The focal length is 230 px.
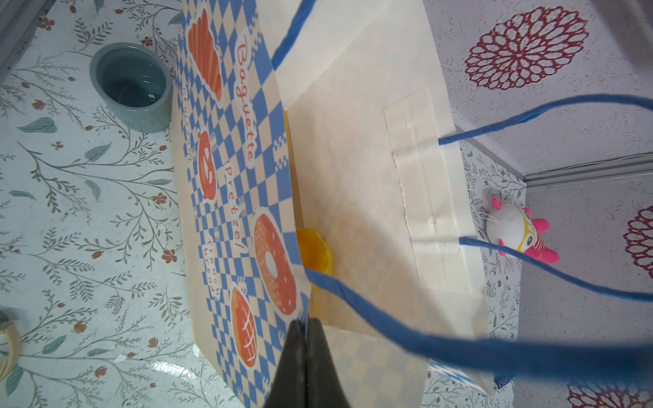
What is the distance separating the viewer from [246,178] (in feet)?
0.384

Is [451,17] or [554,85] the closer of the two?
[451,17]

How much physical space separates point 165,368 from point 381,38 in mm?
430

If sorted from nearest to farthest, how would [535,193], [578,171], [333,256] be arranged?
[333,256] → [578,171] → [535,193]

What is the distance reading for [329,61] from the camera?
213 millimetres

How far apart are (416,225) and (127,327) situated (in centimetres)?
36.7

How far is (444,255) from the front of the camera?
179 mm

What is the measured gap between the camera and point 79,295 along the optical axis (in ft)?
0.917

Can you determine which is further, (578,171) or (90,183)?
(578,171)

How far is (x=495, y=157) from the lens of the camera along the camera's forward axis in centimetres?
67.1

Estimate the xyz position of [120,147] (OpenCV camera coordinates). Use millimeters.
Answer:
(-255, -70, 311)

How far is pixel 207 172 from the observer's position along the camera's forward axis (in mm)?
174

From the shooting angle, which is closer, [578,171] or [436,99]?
[436,99]

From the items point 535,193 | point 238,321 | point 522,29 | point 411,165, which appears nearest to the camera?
point 238,321

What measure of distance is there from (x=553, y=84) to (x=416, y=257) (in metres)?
0.570

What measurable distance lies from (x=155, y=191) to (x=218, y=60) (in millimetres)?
264

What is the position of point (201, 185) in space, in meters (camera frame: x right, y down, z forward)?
(-0.090, -0.013, 0.194)

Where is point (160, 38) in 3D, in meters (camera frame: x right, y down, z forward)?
(-0.221, -0.232, 0.344)

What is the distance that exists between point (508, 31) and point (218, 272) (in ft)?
1.962

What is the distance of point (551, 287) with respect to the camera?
0.644 meters

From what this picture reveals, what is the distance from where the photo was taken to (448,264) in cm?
17.8

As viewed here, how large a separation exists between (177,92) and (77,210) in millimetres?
206

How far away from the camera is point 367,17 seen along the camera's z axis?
16.8 cm
